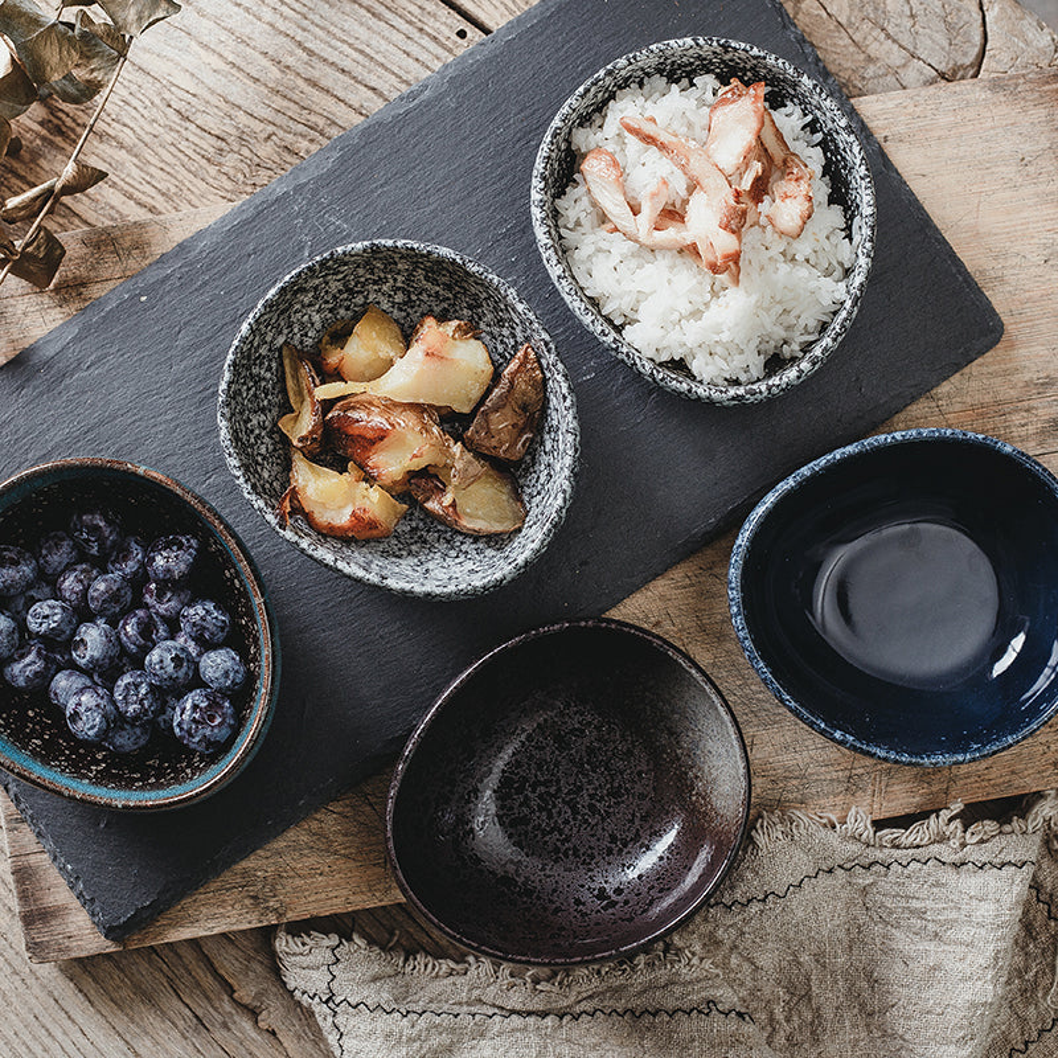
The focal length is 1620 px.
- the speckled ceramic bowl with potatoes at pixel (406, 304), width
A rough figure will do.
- Roughly 0.12 meters.
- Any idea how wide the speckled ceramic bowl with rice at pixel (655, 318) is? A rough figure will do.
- The speckled ceramic bowl with rice at pixel (655, 318): about 0.12 meters.
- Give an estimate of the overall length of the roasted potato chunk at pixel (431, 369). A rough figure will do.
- Around 0.05 meters long.
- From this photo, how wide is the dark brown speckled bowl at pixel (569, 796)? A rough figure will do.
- Probably around 0.12 meters.
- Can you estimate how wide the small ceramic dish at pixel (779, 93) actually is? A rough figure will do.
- Looks like 0.12 meters.
